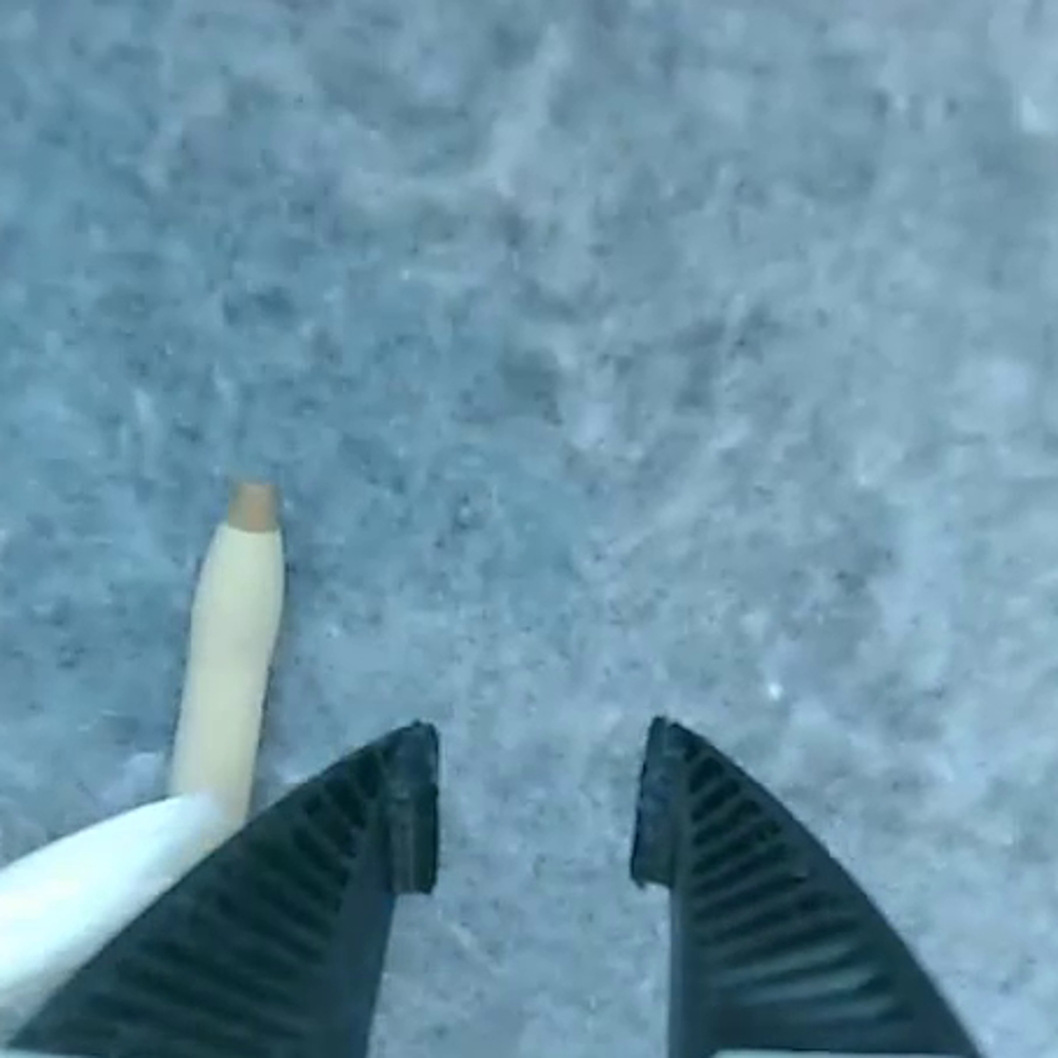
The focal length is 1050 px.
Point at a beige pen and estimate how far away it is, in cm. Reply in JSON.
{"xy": [238, 595], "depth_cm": 13.2}
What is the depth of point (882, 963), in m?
0.09
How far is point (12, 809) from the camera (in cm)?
15.4
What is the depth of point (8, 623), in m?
0.14
